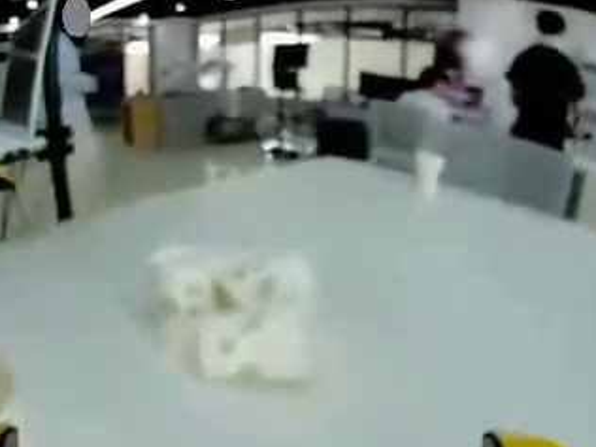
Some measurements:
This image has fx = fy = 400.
Looking at point column 172, row 383 and point column 261, row 66, the one further back is point column 261, row 66.
The scene depth at point column 227, row 355 is 0.28 m.
The scene depth at point column 310, row 112 is 5.83 m.
The distance between the camera and point column 200, row 268 comes out to 0.33 m.
Between point column 310, row 112 and point column 172, row 383, the distance is 5.83 m.
The vector from point column 185, row 129 to point column 227, row 355 has a length of 5.54 m.
